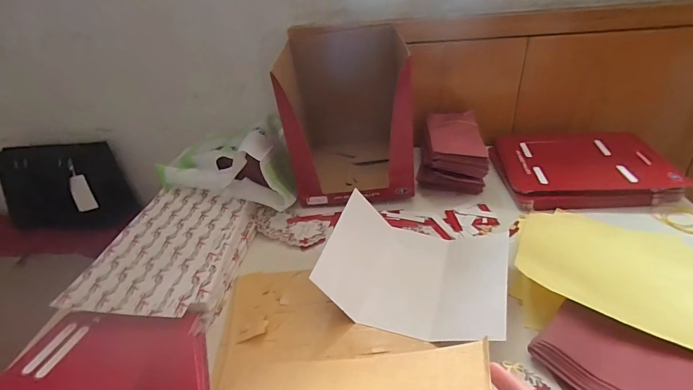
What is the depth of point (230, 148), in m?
0.636
